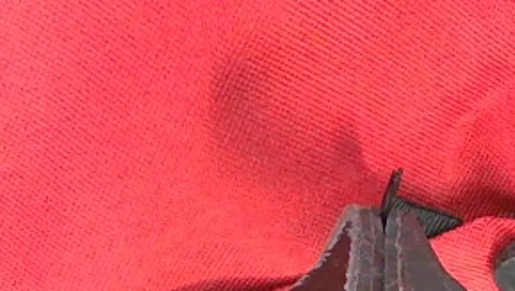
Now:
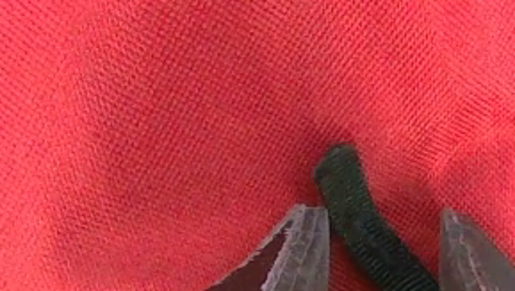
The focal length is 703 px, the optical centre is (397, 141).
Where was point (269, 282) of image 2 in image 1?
on the gripper
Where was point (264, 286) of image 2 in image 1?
on the gripper
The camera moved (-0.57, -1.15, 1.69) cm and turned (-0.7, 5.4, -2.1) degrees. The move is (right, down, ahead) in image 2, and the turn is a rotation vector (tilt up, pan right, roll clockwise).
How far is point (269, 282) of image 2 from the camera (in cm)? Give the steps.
In image 1: it moves with the camera, so can't triangulate
Depth ≈ 9.9 cm
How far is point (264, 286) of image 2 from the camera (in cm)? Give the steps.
In image 1: it moves with the camera, so can't triangulate
Depth ≈ 9.8 cm
